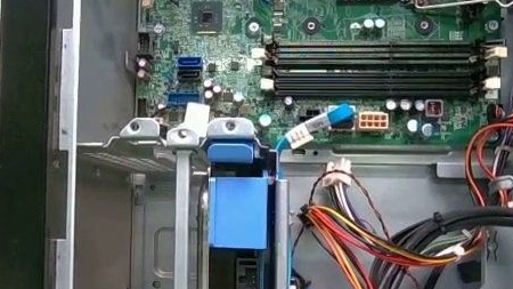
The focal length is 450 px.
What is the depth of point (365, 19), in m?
0.30
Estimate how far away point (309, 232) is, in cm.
31.7
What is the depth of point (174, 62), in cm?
31.6
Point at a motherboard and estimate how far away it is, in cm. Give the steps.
Location: (278, 17)
Opposite edges: (139, 29), (502, 29)
Size in pixels = 502 − 139 = 363 px
Real size ≈ 24.7 cm
Depth = focal length × real size ÷ size in pixels = 450 × 24.7 ÷ 363 = 30.6 cm
